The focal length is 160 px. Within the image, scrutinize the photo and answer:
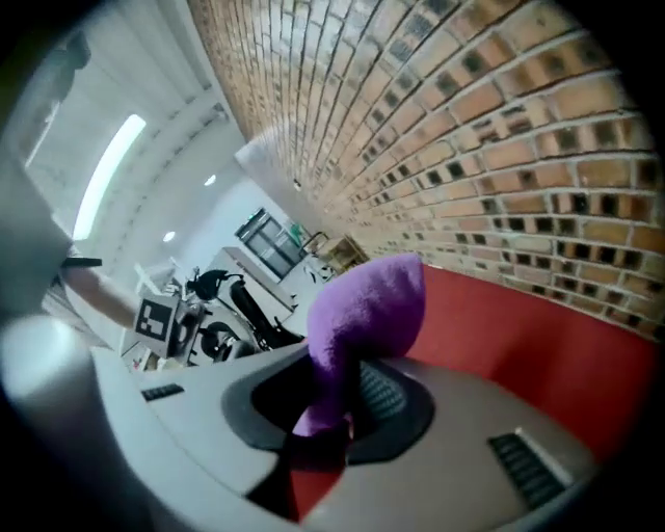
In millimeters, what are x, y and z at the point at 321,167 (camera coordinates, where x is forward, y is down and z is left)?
(886, -592, 61)

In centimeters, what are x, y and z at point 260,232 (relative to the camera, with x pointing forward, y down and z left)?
(471.2, -97.4, 228.0)

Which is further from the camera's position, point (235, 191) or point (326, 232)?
point (235, 191)

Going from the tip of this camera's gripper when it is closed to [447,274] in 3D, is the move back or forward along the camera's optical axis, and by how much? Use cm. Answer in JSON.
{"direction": "forward", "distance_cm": 17.3}

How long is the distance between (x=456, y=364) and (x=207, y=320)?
0.37m

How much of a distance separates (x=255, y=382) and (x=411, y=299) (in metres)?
0.10

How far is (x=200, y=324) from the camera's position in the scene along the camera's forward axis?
0.19m

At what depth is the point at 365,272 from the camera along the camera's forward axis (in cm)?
10.5

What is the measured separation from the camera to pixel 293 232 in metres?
4.89

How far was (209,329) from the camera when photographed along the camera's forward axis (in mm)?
193

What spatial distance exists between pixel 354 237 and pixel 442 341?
1.38m

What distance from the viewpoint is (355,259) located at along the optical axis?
169.2 centimetres

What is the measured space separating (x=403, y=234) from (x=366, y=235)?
478 millimetres

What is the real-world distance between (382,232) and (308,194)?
1.03 metres

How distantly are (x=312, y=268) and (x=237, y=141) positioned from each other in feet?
6.77

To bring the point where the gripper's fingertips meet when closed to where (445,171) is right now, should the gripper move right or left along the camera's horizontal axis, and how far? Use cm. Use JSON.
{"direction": "right", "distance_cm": 31.7}

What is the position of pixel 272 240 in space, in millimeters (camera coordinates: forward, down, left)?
(4849, -713, 1896)

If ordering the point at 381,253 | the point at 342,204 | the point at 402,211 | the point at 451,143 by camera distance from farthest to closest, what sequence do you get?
the point at 381,253 → the point at 342,204 → the point at 402,211 → the point at 451,143

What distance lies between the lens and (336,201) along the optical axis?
1.15 metres

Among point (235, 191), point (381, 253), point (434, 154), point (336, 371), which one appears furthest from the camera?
point (235, 191)

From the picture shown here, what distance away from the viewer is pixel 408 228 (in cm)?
69.1

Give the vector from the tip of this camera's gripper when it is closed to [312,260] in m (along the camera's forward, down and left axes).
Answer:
(2.253, -0.088, 0.284)

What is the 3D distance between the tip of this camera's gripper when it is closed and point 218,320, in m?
0.20

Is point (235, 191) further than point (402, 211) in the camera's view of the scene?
Yes

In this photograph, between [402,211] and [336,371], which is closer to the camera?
[336,371]

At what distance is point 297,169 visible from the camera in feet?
3.98

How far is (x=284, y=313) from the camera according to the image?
2.52m
